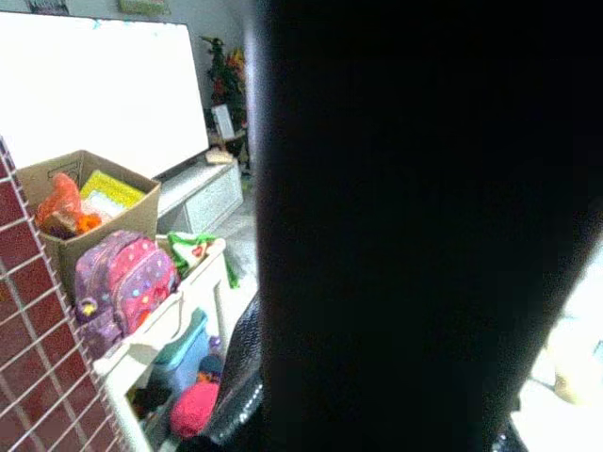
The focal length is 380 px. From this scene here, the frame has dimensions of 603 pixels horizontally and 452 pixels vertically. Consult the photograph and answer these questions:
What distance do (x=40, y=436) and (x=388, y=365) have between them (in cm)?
61.7

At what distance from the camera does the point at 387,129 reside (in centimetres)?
5.4

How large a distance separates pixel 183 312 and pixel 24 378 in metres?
0.415

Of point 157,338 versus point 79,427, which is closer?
point 79,427

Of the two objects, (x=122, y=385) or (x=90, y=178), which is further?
(x=90, y=178)

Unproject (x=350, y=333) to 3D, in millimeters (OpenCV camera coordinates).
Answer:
(8, 19, 63)

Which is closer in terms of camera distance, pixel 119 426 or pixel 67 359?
pixel 67 359

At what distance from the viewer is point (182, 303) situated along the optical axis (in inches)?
34.52

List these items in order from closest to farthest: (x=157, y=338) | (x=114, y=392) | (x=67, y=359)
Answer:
(x=67, y=359), (x=114, y=392), (x=157, y=338)

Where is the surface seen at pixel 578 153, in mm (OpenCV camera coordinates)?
(38, -9, 52)

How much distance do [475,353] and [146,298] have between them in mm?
804

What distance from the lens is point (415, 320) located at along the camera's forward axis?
0.197 ft

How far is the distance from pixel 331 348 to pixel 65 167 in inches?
43.33

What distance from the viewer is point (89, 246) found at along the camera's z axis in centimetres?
78.8

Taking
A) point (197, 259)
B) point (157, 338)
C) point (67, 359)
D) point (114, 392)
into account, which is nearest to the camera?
point (67, 359)

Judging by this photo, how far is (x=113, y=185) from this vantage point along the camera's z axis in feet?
3.278

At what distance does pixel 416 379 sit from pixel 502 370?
14mm

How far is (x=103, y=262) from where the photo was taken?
2.394 ft

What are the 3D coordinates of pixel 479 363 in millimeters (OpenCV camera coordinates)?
(29, 24, 63)

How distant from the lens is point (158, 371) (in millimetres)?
986

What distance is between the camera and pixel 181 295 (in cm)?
87.1

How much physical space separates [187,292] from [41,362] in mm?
409

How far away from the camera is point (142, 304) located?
2.513 feet
